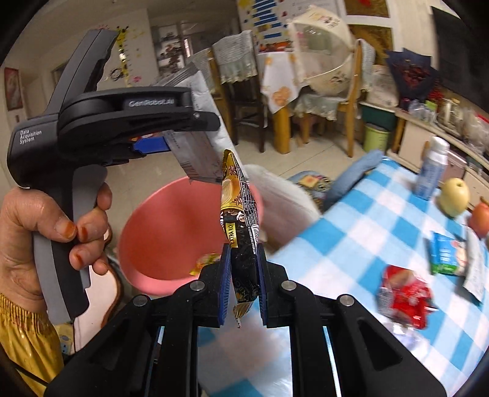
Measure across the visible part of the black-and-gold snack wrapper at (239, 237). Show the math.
Actual size ≈ 2.1 cm
Opposite edges: (228, 238), (258, 236)
Size in the image = √((258 − 228)² + (238 − 236)²) = 30 px
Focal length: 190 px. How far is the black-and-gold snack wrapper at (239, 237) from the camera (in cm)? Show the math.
Depth = focal length × actual size ÷ size in the image = 190 × 2.1 ÷ 30 = 13.3 cm
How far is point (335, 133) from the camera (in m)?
1.60
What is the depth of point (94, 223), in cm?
9.1
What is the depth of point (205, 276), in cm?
8.7
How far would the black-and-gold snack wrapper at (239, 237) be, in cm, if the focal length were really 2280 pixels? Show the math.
Depth = focal length × actual size ÷ size in the image = 2280 × 2.1 ÷ 30 = 159.6 cm
